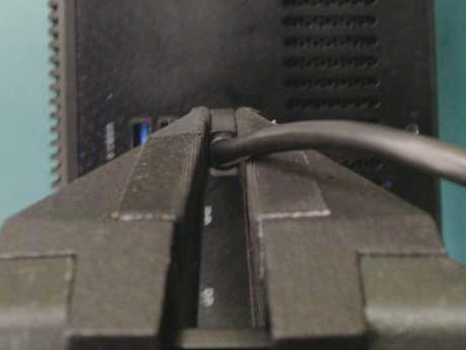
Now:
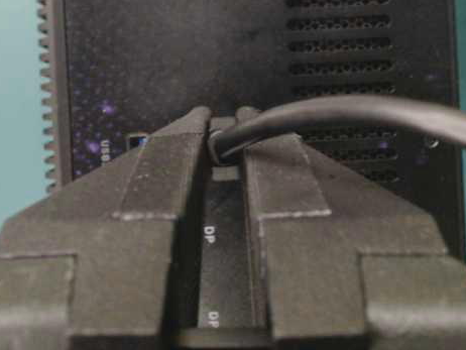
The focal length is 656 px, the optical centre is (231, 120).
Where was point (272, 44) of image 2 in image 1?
[269, 39]
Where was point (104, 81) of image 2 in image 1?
[110, 68]
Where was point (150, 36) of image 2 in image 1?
[156, 28]
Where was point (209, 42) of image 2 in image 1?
[210, 35]
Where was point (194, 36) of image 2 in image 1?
[196, 29]
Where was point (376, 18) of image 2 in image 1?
[363, 18]
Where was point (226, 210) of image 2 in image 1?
[224, 191]
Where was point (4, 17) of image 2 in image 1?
out of view
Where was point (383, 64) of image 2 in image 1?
[369, 60]
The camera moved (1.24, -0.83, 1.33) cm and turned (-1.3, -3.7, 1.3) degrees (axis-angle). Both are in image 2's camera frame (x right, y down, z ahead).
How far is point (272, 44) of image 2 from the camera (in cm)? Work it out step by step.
Same point in image 1: (269, 39)
Lens distortion: small
Corrected for the turn = (269, 39) rotated by (1.3, 3.7, -1.3) degrees = (310, 22)
Shift in x = 310 - 272 = 38 px
Pixels from centre = 310 - 231 = 79 px
Depth = (focal length × move right - pixels from centre × move ahead) / shift = (656 × 1.24 - 79 × 1.33) / 38 = (813.44 - 105.07) / 38 = 708.37 / 38 = 18.6 cm
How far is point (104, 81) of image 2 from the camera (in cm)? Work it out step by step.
Same point in image 1: (110, 68)
Lens distortion: small
Corrected for the turn = (110, 68) rotated by (1.3, 3.7, -1.3) degrees = (152, 56)
Shift in x = 152 - 104 = 48 px
Pixels from centre = 152 - 231 = -79 px
Depth = (focal length × move right - pixels from centre × move ahead) / shift = (656 × 1.24 - (-79) × 1.33) / 48 = (813.44 - (-105.07)) / 48 = 918.51 / 48 = 19.1 cm
